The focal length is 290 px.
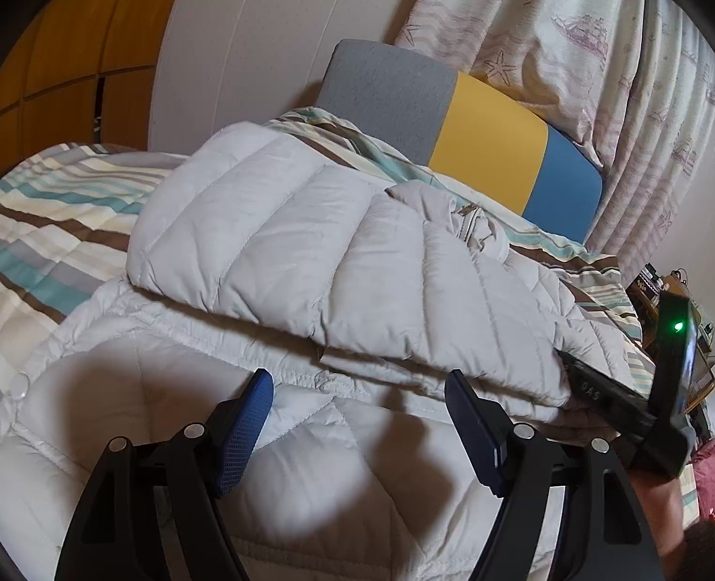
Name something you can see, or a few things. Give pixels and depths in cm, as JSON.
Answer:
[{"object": "white quilted puffer jacket", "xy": [313, 251], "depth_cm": 12.8}]

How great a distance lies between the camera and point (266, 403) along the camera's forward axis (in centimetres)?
10.2

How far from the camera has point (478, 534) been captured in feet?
0.247

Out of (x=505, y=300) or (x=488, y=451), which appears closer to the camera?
(x=488, y=451)

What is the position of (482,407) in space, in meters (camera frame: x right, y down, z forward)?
(0.042, 0.039, 0.085)

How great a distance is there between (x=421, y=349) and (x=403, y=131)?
79.7 cm

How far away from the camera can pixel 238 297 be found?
0.113m

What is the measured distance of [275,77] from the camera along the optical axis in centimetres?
90.1

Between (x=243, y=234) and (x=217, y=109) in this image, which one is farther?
(x=217, y=109)

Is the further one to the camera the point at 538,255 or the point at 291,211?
the point at 538,255

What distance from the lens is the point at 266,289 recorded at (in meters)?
0.112

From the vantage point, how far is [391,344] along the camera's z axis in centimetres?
11.6

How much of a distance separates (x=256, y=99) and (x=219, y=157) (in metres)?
1.147

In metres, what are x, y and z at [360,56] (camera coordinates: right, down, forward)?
(0.007, -0.695, 0.645)

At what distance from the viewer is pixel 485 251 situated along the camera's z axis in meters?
0.281

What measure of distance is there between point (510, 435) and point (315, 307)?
8.6 cm

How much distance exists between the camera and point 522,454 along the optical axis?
2.40 inches

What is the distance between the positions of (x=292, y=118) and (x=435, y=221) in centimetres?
60.5
